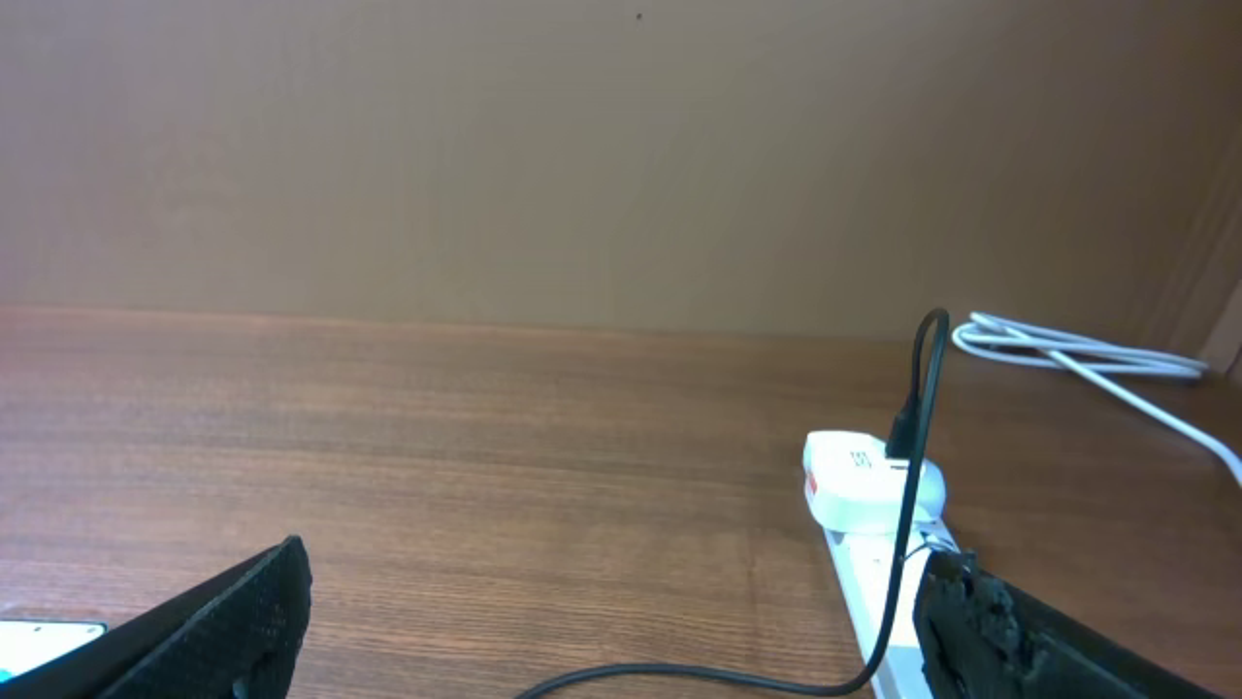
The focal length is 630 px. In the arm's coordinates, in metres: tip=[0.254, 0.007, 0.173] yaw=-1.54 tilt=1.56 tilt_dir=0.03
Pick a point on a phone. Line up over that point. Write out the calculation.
Phone: pixel (35, 641)
Spot straight below the gripper: below the picture
Offset right in the picture: about -0.268 m
Offset up in the picture: about 0.132 m
Picture right, in the arm's axes = (cos(yaw), sin(yaw)) = (cos(-1.54), sin(-1.54)) = (0.031, -1.000)
Picture up, in the arm's axes = (-sin(yaw), cos(yaw)) = (1.000, 0.031)
Move = offset right * picture right + offset up * picture up = -0.268 * (0.031, -1.000) + 0.132 * (1.000, 0.031) = (0.124, 0.272) m
Goal = tip + move = (0.254, 0.007) + (0.124, 0.272) = (0.378, 0.279) m
Length of the move = sqrt(0.124^2 + 0.272^2) = 0.299 m
Lined up already (within 0.02 m)? 0.299 >= 0.02, so no
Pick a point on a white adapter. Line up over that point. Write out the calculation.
White adapter: pixel (856, 478)
Spot straight below the gripper: below the picture
Offset right in the picture: about 0.131 m
Offset up in the picture: about 0.204 m
Picture right, in the arm's axes = (cos(yaw), sin(yaw)) = (cos(-1.54), sin(-1.54)) = (0.031, -1.000)
Picture up, in the arm's axes = (-sin(yaw), cos(yaw)) = (1.000, 0.031)
Move = offset right * picture right + offset up * picture up = 0.131 * (0.031, -1.000) + 0.204 * (1.000, 0.031) = (0.208, -0.125) m
Goal = tip + move = (0.254, 0.007) + (0.208, -0.125) = (0.462, -0.118) m
Length of the move = sqrt(0.208^2 + (-0.125)^2) = 0.243 m
Lined up already (within 0.02 m)? 0.243 >= 0.02, so no
